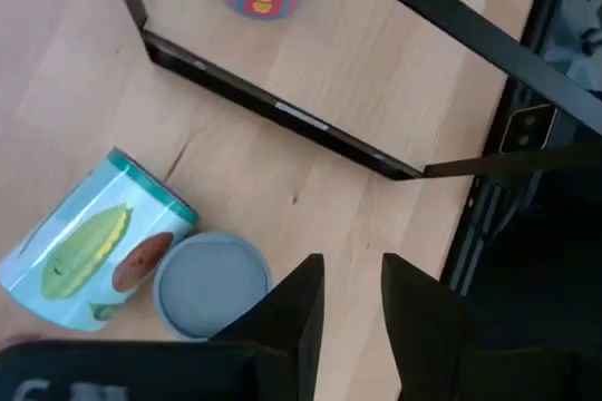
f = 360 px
Compared with the fingertips, the teal can seen at x=102, y=262 sits off to the side by 4.7 in left.
Moving straight along its axis, the tool tip reaches the level of the teal can seen at x=102, y=262 after 2.5 in.
